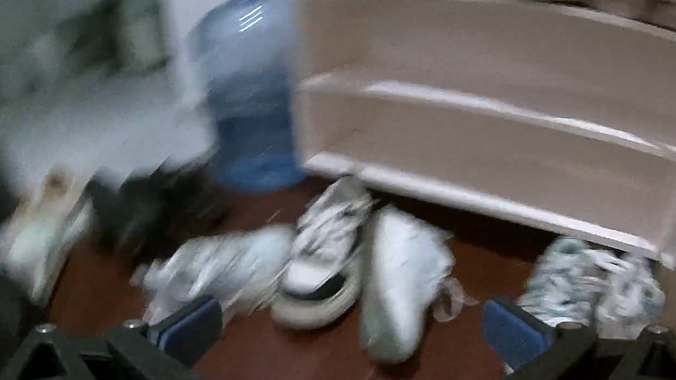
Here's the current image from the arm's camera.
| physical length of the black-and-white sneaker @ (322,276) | 21.7cm |
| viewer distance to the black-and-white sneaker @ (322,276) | 48.6cm |
